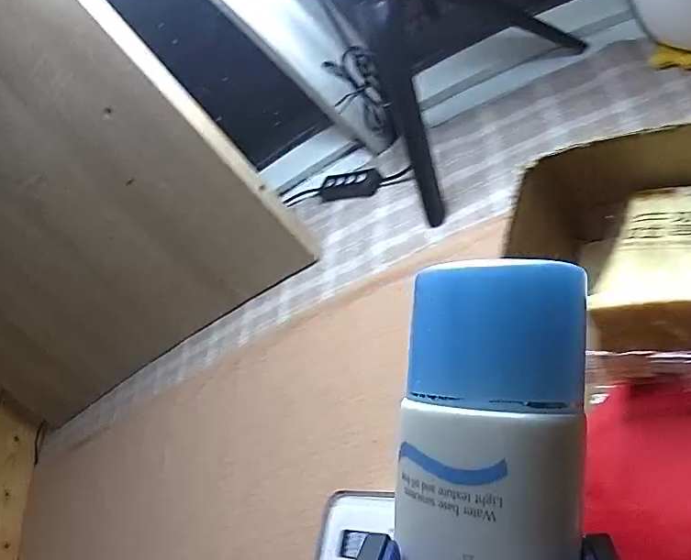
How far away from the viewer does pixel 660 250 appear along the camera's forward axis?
175mm

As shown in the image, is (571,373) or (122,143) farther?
(122,143)

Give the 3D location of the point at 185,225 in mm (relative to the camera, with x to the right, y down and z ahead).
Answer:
(-132, -48, 453)

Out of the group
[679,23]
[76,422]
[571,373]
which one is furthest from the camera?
[76,422]

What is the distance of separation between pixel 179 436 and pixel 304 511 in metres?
0.170

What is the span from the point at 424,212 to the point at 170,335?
0.968ft

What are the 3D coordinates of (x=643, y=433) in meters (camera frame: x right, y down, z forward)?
(0.094, 0.047, 0.157)

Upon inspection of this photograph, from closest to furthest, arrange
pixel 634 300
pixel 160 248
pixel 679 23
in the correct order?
1. pixel 634 300
2. pixel 679 23
3. pixel 160 248

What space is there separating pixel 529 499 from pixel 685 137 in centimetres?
19.2

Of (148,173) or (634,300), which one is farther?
(148,173)

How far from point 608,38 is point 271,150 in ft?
1.082

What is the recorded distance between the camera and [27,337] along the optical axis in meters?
0.594

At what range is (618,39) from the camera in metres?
0.373

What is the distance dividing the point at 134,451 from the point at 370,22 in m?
0.389

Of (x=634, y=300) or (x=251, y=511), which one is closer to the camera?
(x=634, y=300)

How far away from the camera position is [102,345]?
0.576 meters

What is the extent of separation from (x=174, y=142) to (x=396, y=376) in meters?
0.241

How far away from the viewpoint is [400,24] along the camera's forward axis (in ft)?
1.110

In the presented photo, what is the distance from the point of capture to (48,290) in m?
0.534

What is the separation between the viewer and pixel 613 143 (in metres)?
0.227

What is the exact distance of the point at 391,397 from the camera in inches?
12.24

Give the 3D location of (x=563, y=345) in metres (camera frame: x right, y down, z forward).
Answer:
(0.037, 0.011, 0.092)

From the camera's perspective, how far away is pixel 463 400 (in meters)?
0.094
